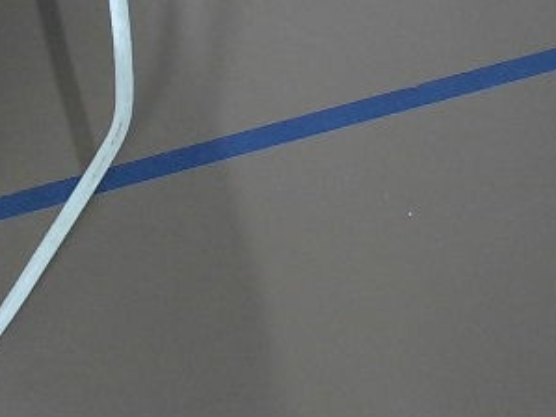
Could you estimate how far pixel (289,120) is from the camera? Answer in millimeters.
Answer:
Depth: 388 millimetres.
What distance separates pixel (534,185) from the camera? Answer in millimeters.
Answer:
400 millimetres, roughly.
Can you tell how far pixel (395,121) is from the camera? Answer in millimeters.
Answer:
About 393 millimetres from the camera.
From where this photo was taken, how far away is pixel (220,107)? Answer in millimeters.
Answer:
Depth: 385 millimetres.
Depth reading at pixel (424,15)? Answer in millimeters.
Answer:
395 millimetres.
